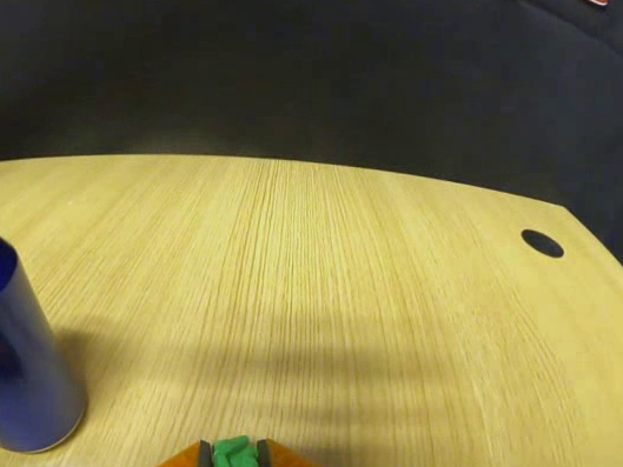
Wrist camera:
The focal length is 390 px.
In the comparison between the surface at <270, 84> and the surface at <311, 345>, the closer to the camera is the surface at <311, 345>.
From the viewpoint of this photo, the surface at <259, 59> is 0.361 m away.
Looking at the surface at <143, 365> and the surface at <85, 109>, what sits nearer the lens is the surface at <143, 365>.
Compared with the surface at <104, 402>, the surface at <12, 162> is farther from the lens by 0.264 m.
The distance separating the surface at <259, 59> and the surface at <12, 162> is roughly 0.378 m.
